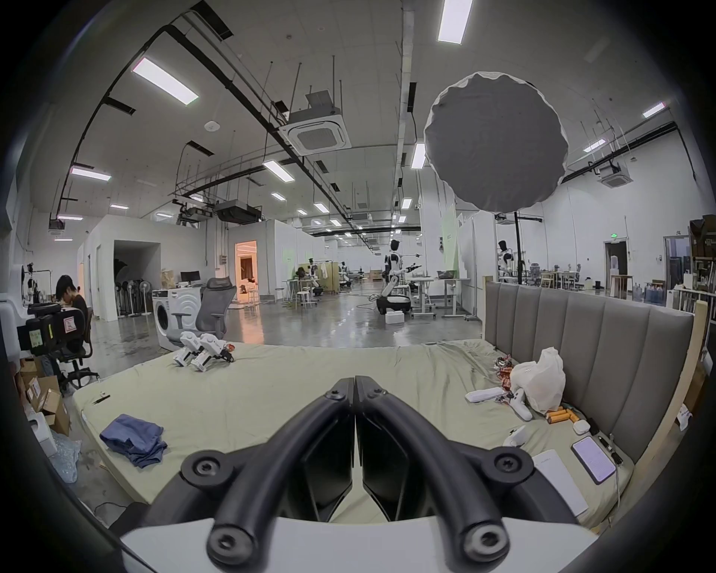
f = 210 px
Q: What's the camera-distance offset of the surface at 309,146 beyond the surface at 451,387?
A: 2.55 meters
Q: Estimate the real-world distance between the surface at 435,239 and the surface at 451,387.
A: 5.70 meters
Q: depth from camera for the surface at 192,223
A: 6.21 meters
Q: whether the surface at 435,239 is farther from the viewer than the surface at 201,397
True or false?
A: true
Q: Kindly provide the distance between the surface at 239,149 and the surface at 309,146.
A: 3.84 meters
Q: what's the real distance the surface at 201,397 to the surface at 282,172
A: 5.06 meters
